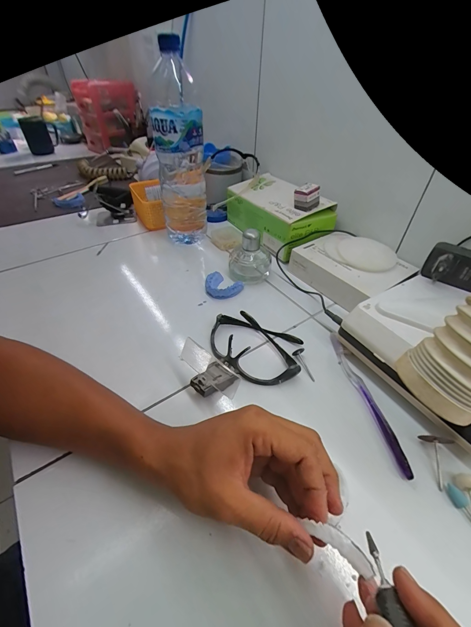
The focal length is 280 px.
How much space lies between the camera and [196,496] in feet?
0.680

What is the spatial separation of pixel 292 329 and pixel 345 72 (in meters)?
0.764

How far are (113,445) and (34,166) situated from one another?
107.6 centimetres

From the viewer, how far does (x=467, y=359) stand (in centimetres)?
18.8

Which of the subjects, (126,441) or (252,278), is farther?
(252,278)

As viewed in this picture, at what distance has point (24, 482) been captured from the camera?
267 mm

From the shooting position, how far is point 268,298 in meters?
0.511

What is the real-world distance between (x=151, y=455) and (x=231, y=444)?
2.67 inches

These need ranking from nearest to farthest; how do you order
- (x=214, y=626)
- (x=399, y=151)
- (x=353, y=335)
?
(x=214, y=626) < (x=353, y=335) < (x=399, y=151)

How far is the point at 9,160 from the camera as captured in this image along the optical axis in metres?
1.014

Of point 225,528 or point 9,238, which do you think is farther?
point 9,238

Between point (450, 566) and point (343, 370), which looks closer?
point (450, 566)

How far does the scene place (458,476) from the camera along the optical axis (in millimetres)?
266

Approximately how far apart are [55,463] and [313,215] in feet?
1.681

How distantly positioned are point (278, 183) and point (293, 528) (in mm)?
601

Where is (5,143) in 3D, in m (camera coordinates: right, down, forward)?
(-0.948, -0.704, 1.167)

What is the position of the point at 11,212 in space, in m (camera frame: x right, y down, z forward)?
(-0.571, -0.258, 0.720)

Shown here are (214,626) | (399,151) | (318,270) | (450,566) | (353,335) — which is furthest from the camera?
(399,151)

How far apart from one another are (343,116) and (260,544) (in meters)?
1.014

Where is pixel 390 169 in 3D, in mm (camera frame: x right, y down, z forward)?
(544, -509, 994)

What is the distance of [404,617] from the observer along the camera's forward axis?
148 millimetres

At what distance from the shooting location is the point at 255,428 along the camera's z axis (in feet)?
0.708
